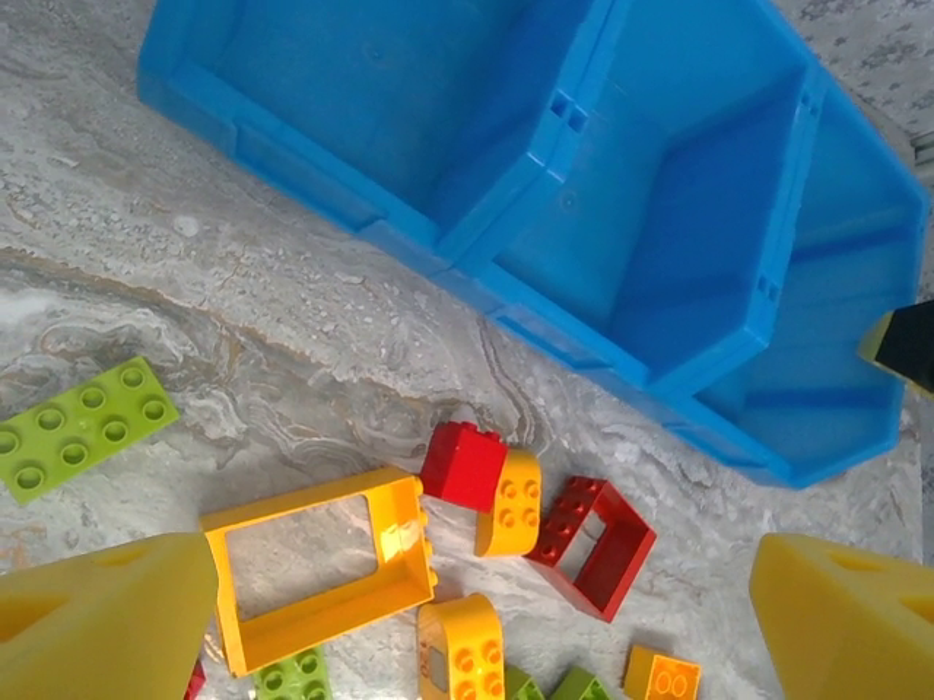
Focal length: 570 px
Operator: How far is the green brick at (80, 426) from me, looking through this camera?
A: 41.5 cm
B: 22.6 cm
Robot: B
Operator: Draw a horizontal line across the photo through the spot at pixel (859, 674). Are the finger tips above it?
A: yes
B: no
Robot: A
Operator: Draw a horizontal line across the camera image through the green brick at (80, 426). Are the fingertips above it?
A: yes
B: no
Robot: B
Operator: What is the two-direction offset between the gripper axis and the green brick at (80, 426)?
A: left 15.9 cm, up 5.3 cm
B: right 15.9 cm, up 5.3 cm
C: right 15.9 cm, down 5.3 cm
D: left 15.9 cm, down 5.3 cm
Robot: D
